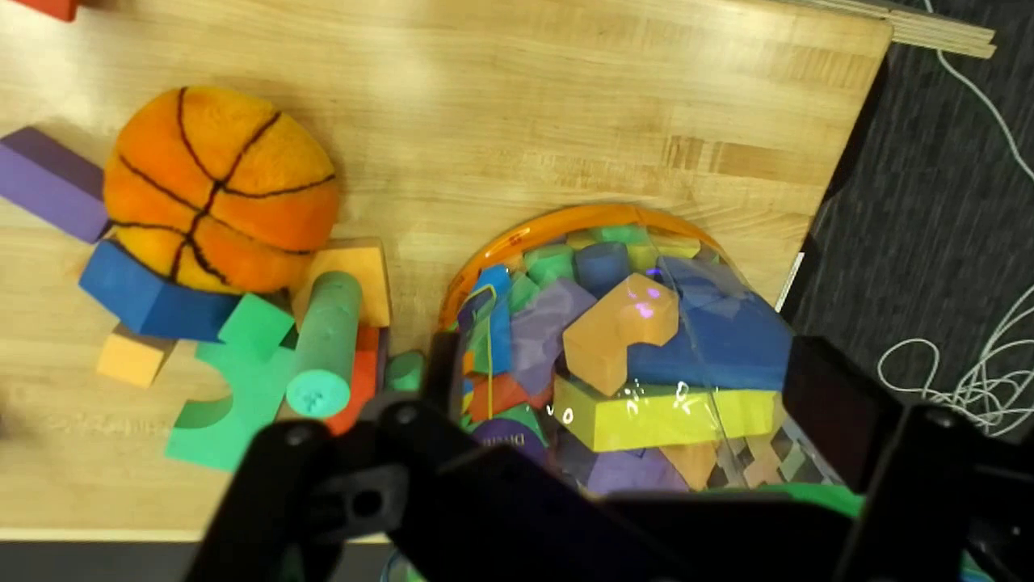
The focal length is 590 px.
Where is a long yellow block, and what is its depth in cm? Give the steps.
Position in the image: (655, 415)
Edge pixels: (662, 445), (666, 385)
Size in the image = sqrt((666 - 662)^2 + (445 - 385)^2) = 60 px
Physical size: about 4.2 cm
Distance = focal length * physical size / size in the image = 590 * 4.2 / 60 = 41.3 cm
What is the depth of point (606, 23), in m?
0.43
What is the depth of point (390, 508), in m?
0.11
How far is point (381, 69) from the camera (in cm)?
42.3
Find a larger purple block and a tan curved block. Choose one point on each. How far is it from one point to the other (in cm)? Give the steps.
Larger purple block: at (52, 183), depth: about 39.4 cm
Tan curved block: at (633, 318), depth: about 40.1 cm
Difference in the image plane: about 39.8 cm
Depth difference = 40.1 - 39.4 = 0.7 cm
Distance = sqrt(difference in the image plane^2 + depth difference^2) = sqrt(39.8^2 + 0.7^2) = 39.8 cm
